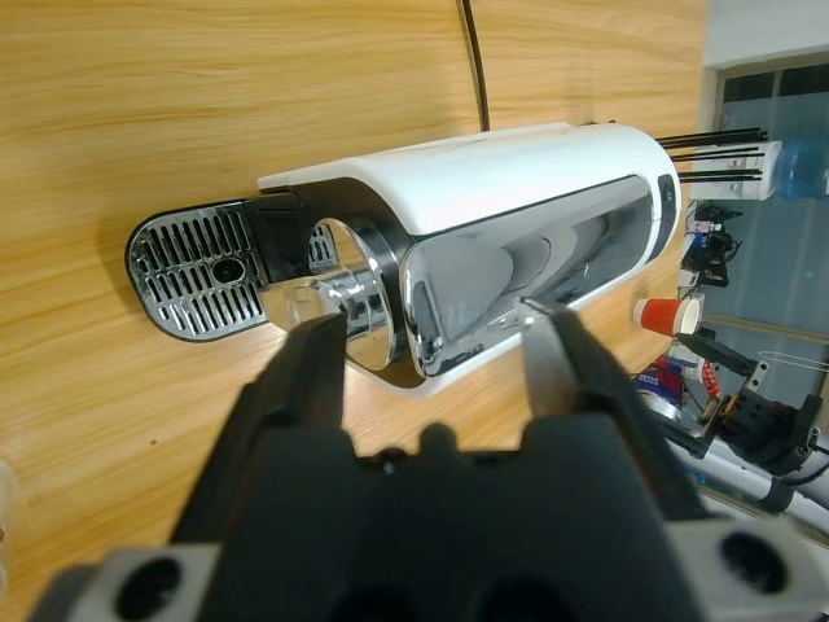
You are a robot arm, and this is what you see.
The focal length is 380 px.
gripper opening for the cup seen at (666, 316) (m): 0.065
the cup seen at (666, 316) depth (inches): 27.6
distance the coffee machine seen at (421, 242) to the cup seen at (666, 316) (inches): 28.4
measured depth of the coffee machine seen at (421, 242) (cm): 13.2
